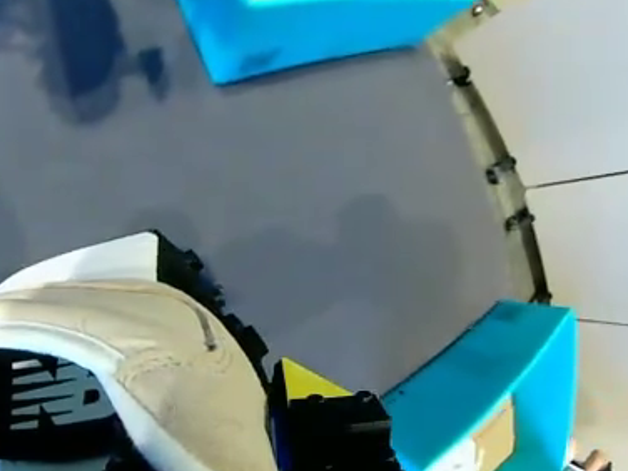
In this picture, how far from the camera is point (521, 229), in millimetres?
Close to 1750 mm.
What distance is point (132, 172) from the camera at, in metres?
It's 0.297 m away.
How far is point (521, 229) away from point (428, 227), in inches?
I get 65.9 in.
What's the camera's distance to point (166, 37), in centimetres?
I'd estimate 31.1 cm.
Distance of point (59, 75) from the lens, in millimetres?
263 mm, roughly.
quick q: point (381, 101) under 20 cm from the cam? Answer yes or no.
No.
